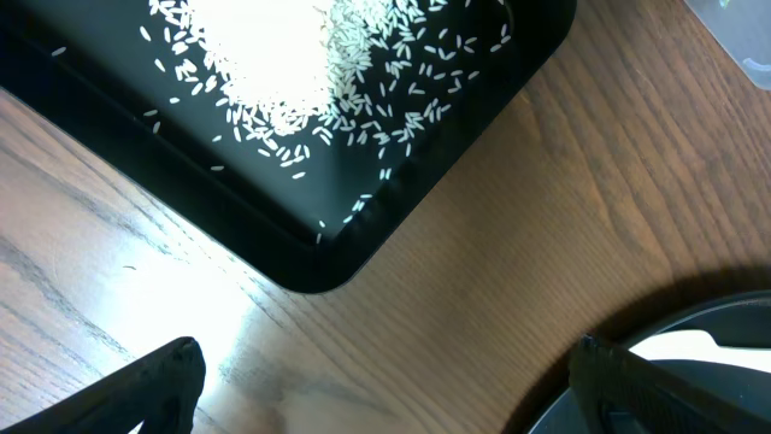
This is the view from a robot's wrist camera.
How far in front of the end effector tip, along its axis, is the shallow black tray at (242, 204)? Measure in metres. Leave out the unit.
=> 0.112
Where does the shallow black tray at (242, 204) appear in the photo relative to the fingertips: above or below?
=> Above.
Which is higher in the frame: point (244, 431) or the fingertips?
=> The fingertips.
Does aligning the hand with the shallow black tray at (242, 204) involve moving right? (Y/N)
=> N.
